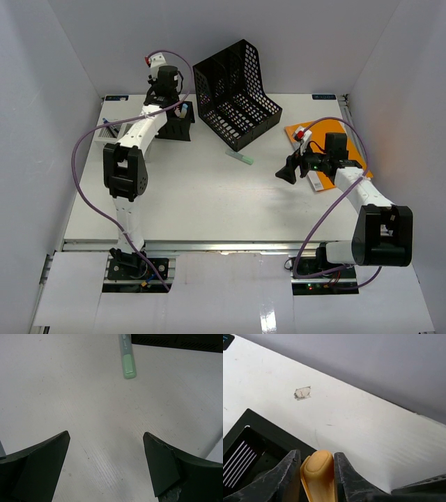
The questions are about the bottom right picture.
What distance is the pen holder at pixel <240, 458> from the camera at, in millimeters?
259
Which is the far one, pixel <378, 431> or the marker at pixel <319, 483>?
pixel <378, 431>
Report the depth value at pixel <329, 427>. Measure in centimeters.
38
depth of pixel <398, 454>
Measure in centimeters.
37
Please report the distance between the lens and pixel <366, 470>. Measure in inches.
14
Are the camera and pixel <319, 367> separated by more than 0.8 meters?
No.
